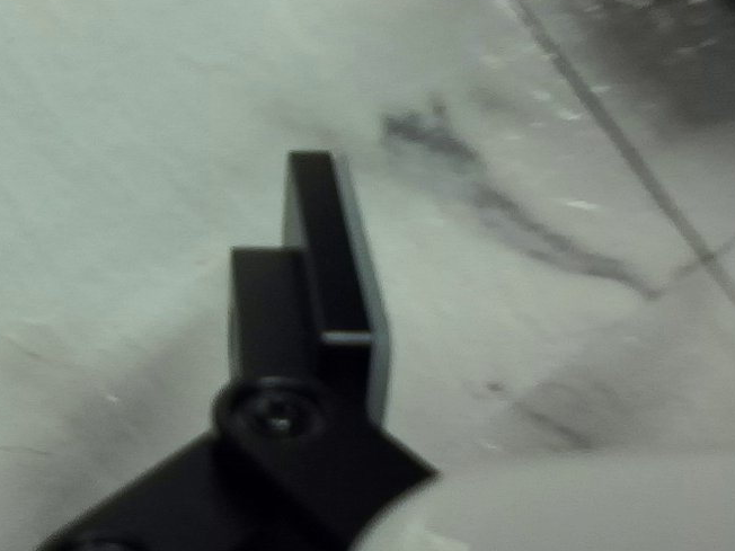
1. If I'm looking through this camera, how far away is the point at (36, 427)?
approx. 23.5 cm
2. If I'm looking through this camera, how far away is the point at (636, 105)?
approx. 23.5 cm
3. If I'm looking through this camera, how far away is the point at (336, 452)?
approx. 10.4 cm
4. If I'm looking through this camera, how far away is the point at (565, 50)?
approx. 22.6 cm
